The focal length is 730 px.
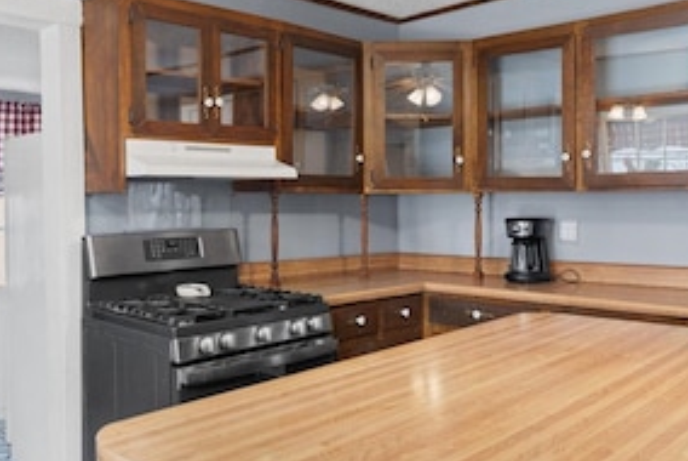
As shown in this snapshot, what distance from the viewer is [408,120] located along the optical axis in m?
3.83

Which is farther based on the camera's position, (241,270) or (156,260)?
(241,270)

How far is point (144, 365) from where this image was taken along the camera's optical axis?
2.47 m

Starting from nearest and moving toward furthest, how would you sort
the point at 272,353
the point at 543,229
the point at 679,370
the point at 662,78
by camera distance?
the point at 679,370, the point at 272,353, the point at 662,78, the point at 543,229

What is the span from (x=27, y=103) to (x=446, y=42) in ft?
9.32

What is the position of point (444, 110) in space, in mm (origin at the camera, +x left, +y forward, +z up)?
(-510, 3806, 624)

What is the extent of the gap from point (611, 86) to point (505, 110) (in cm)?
53

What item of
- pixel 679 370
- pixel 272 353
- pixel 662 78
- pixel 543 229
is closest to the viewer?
pixel 679 370

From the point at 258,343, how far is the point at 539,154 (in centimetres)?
176

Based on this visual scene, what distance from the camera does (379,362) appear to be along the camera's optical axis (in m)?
1.67

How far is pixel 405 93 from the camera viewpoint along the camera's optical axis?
3.80 metres

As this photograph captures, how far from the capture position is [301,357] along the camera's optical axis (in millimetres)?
2730

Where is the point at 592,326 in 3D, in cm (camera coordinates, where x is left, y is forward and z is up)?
(-71, 219, -28)

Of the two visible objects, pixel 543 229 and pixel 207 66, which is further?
pixel 543 229

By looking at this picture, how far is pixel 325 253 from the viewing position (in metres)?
4.04

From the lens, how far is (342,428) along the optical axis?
1203 millimetres

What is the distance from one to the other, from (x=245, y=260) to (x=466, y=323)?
3.59ft

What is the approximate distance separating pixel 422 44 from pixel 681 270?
1.62 meters

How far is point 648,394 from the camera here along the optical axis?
4.82 feet

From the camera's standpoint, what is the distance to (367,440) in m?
1.15

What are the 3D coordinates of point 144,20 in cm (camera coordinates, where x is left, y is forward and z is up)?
(77, 270, 80)

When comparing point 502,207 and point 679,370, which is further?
point 502,207

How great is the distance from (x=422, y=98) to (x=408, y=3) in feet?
2.00
